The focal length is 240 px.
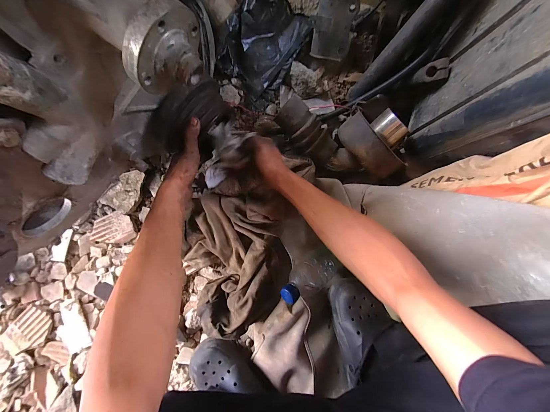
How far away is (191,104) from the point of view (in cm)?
39.4

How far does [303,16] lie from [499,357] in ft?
2.443

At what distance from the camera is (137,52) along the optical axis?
17.2cm

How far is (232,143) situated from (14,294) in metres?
0.636

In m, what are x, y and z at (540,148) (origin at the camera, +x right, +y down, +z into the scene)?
(0.374, -0.081, 0.338)

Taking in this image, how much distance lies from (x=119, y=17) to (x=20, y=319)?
73.9 centimetres

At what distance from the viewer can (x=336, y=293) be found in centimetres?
54.6

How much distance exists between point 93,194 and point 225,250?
25.6 cm

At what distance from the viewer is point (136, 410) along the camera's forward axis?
0.690 ft

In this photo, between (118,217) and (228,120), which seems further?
(118,217)

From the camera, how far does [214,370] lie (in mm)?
508

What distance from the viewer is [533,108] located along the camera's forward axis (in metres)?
0.341

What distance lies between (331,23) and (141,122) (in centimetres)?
48.5

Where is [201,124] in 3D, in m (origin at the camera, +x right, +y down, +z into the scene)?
(-0.126, -0.140, 0.413)

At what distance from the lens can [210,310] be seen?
0.505 m

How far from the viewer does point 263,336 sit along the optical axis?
20.47 inches

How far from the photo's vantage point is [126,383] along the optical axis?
220mm

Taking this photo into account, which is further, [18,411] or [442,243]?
[18,411]

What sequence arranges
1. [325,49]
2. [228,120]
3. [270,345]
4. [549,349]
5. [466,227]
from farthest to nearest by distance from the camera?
[325,49]
[270,345]
[228,120]
[466,227]
[549,349]

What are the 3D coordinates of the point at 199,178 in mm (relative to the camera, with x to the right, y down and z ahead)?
(-168, -61, 537)

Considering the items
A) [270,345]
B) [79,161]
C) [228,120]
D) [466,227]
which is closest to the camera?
[79,161]

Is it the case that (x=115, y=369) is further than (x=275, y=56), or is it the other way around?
(x=275, y=56)

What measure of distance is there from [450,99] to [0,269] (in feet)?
2.253
